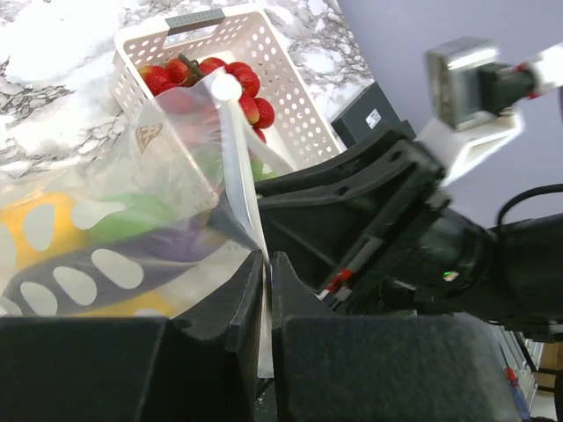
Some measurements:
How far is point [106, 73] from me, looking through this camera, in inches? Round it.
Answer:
15 inches.
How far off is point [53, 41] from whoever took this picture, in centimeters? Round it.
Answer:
36 centimeters.
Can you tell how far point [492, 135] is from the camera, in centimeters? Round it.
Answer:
17 centimeters.
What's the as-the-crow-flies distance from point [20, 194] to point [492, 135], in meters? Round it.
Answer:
0.37 meters.
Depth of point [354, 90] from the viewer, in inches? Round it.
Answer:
26 inches.
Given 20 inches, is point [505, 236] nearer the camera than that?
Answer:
Yes.
